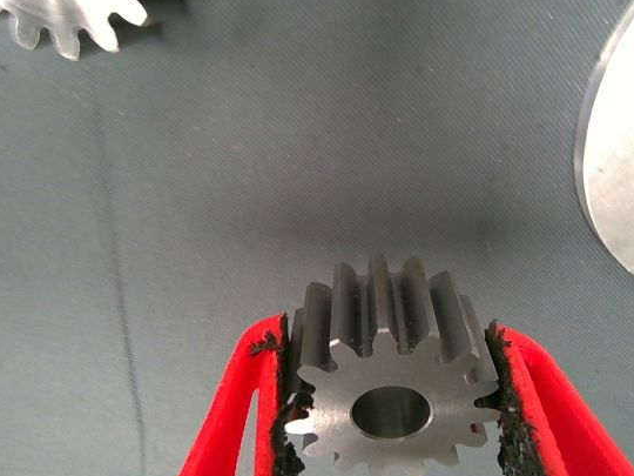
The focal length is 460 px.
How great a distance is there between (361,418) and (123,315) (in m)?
0.135

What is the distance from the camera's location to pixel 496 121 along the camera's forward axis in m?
0.139

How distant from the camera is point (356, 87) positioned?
0.449 feet

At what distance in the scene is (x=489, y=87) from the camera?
13.4 cm

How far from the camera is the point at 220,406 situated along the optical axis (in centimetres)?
7.3

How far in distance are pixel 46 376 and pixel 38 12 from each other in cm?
17.2

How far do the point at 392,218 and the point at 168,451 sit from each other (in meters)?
0.175

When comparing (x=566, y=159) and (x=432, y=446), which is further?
(x=566, y=159)

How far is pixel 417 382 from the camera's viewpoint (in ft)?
0.265

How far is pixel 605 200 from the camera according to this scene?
0.488 ft

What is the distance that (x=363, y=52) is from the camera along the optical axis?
13.1 centimetres

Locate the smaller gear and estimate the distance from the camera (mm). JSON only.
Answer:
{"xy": [395, 408], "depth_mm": 91}

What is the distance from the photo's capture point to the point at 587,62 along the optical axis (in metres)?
0.128

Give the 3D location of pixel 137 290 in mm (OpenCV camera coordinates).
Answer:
(-70, 21, 185)

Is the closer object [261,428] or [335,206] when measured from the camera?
[261,428]

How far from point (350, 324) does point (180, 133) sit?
95 millimetres

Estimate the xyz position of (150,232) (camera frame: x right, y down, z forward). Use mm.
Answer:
(-60, -2, 169)

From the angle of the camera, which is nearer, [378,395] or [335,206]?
[378,395]
